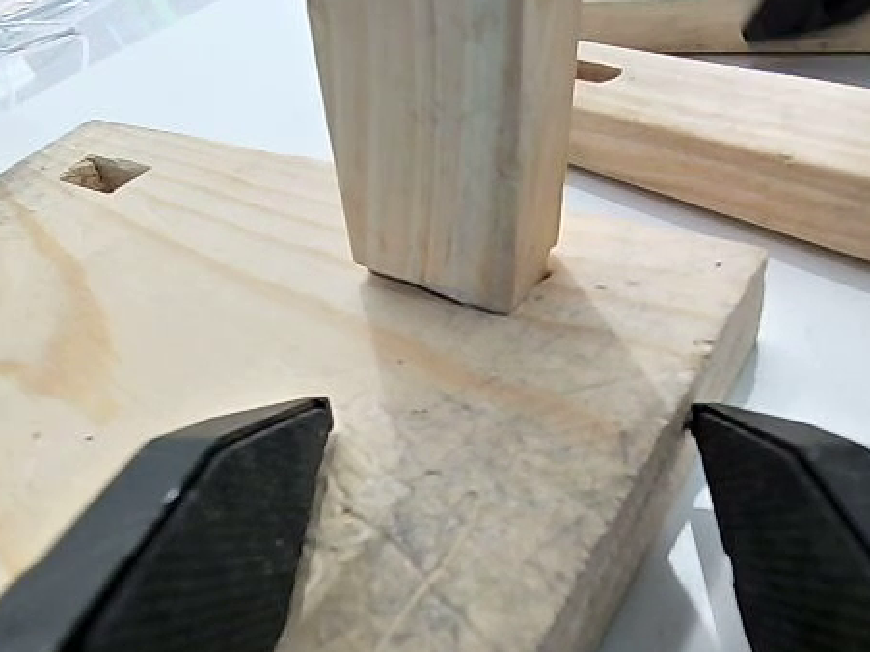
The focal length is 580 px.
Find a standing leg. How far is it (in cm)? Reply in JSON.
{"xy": [442, 68], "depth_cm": 10.0}
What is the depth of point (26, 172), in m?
0.201
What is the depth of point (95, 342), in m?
0.132
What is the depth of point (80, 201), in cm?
17.9
